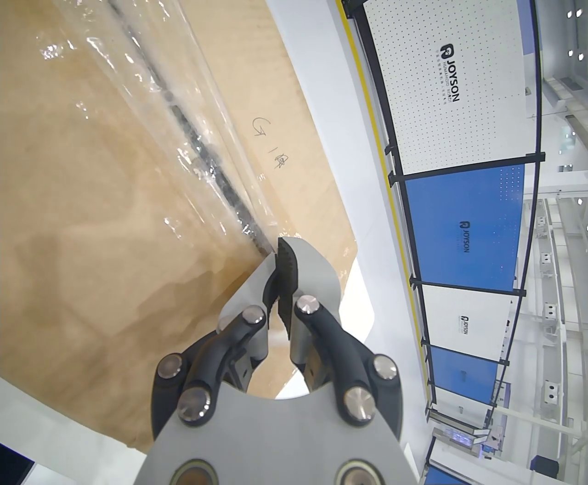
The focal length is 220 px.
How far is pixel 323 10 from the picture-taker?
1.465m

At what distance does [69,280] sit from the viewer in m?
0.085

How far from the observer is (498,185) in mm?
1752

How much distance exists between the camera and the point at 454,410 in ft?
12.629

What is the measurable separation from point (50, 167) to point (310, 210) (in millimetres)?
148

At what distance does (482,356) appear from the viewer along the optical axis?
9.515 feet

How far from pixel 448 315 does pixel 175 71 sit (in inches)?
146.39

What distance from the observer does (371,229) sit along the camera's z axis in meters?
2.075

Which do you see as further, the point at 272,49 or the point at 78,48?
the point at 272,49

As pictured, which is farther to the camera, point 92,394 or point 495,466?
point 495,466

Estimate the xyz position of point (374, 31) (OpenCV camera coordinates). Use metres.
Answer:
(0.722, -1.707, 1.630)

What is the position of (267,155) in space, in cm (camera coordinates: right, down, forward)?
(-1.2, -5.7, 14.4)

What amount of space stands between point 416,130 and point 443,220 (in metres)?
0.964

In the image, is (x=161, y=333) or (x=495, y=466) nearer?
(x=161, y=333)

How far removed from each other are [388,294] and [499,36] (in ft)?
7.565

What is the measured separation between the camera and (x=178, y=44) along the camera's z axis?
10.0 cm

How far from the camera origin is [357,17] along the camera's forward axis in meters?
1.633
